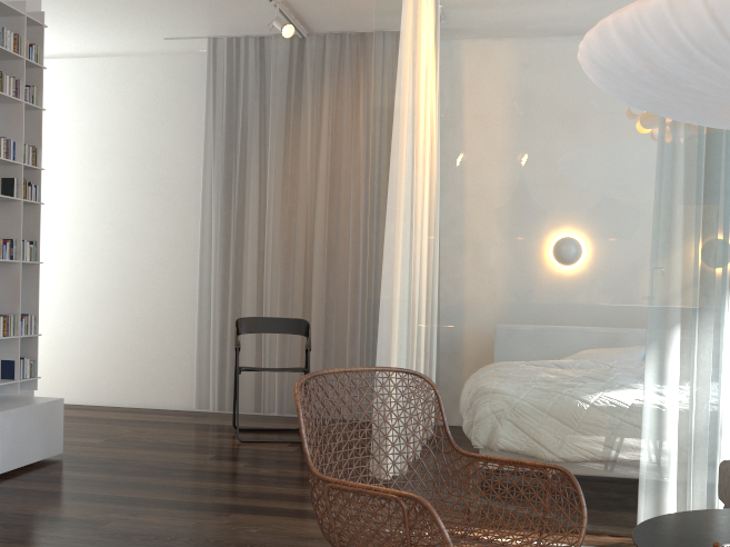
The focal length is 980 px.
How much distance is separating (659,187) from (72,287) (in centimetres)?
521

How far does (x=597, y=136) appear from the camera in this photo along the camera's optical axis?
151 inches

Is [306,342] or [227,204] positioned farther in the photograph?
[227,204]

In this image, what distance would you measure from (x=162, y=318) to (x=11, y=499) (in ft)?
11.2

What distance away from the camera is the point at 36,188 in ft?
17.3

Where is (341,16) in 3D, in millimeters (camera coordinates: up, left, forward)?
(1712, 161, 6625)

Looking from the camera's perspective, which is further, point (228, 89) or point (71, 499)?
point (228, 89)

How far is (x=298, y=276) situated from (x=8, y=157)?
2.56m

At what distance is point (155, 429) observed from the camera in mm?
6458

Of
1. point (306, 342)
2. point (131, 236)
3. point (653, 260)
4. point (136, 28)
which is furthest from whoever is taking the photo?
point (131, 236)

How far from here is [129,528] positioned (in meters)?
3.80

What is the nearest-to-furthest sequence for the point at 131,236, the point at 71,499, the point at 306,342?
the point at 71,499 → the point at 306,342 → the point at 131,236

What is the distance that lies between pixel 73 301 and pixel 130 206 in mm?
894

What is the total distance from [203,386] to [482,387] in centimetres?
370

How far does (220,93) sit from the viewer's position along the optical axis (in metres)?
7.16

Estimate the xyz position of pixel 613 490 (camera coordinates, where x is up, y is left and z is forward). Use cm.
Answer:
(-83, -95, 379)

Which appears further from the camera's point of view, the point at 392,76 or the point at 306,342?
the point at 306,342

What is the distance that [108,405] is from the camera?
25.0ft

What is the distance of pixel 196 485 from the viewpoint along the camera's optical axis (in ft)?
15.4

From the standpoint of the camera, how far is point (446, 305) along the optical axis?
12.8ft

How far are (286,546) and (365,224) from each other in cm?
367

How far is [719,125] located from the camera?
2.85 m

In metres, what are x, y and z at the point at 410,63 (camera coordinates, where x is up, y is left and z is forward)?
(0.83, -0.18, 3.95)
